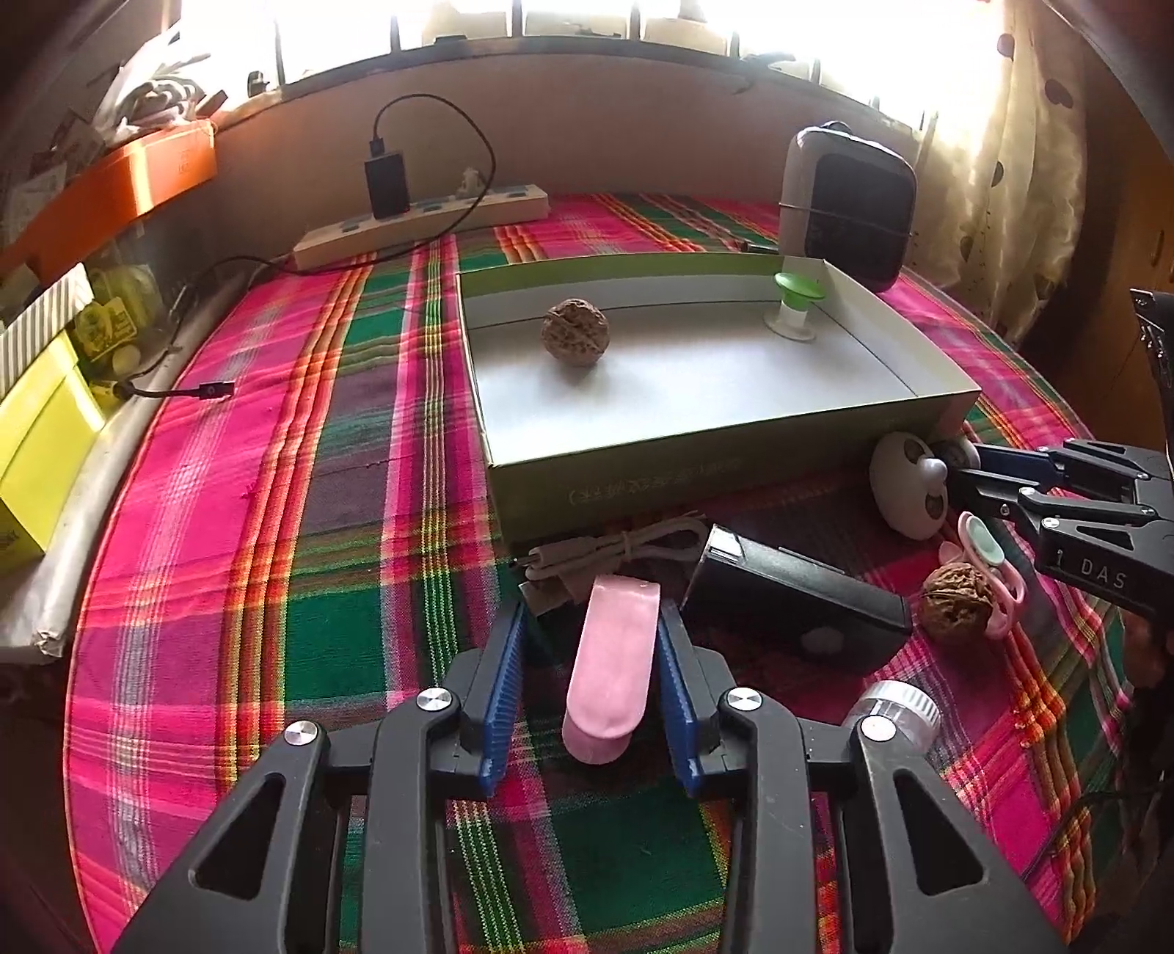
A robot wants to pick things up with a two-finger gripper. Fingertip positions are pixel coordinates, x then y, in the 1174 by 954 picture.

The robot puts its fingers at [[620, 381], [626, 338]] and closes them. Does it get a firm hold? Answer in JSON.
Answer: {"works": false, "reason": "slips"}

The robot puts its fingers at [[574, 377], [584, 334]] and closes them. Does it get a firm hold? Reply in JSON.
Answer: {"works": true}

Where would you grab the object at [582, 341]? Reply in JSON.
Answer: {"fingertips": [[522, 345], [634, 360]]}

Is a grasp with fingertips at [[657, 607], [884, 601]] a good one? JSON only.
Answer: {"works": true}

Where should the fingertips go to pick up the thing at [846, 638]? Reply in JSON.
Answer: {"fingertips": [[759, 706], [823, 554]]}

